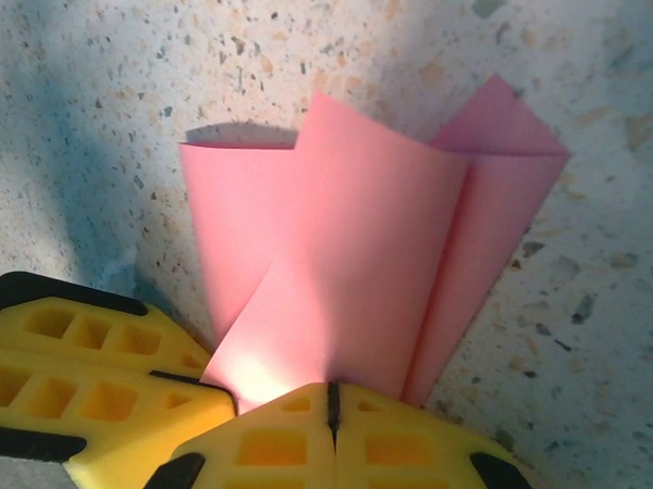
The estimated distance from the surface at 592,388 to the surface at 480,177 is 3 cm.
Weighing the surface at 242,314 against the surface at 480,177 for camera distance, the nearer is the surface at 480,177.
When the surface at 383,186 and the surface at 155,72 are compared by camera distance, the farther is the surface at 155,72.
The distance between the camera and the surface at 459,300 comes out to 7 cm.
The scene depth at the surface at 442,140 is 6 cm.
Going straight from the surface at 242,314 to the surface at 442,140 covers 6 cm.
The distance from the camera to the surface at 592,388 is 6 cm.
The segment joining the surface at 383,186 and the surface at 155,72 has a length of 7 cm.
